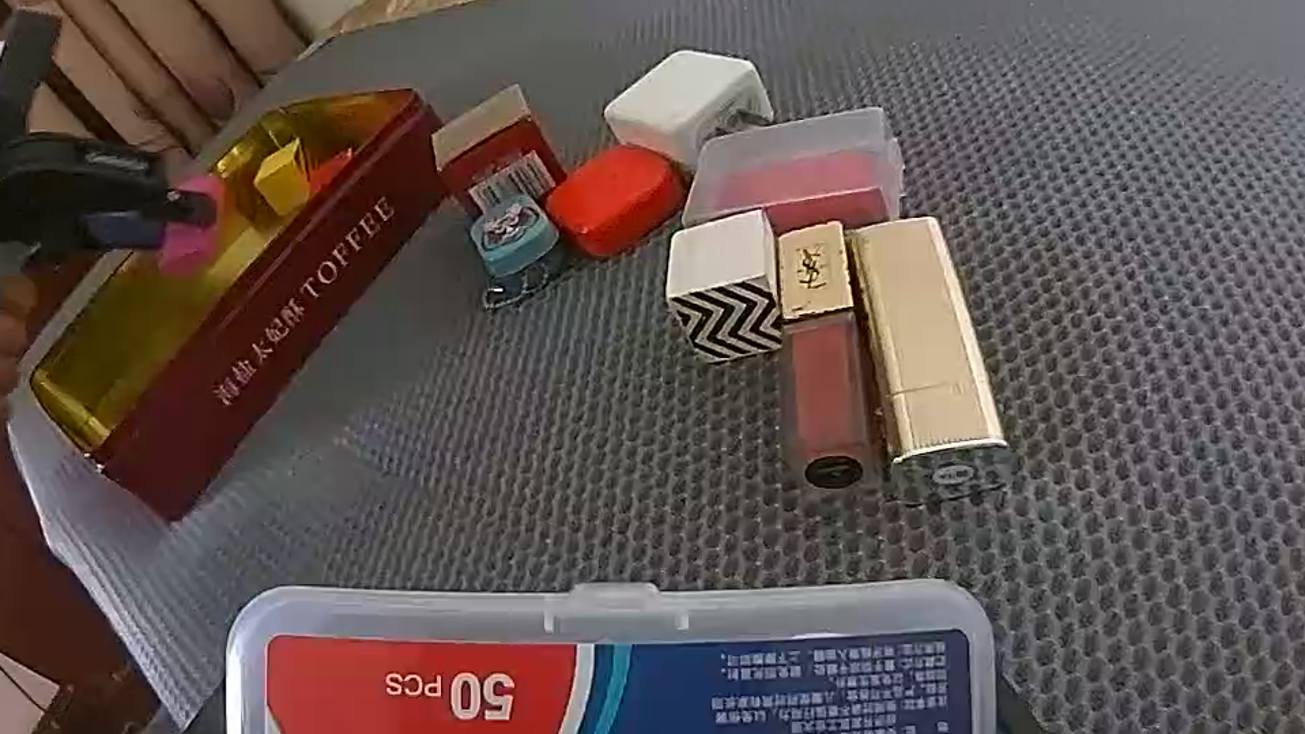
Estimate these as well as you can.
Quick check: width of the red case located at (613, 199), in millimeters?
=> Roughly 50 millimeters.
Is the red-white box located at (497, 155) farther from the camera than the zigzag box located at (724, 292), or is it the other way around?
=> The red-white box.
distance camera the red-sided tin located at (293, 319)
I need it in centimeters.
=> Close to 36.3 centimeters.
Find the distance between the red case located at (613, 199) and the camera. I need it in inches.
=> About 12.4 inches.
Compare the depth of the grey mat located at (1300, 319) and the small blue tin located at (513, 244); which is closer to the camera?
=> That's the grey mat.
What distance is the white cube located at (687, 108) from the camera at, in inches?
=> Approximately 12.1 inches.
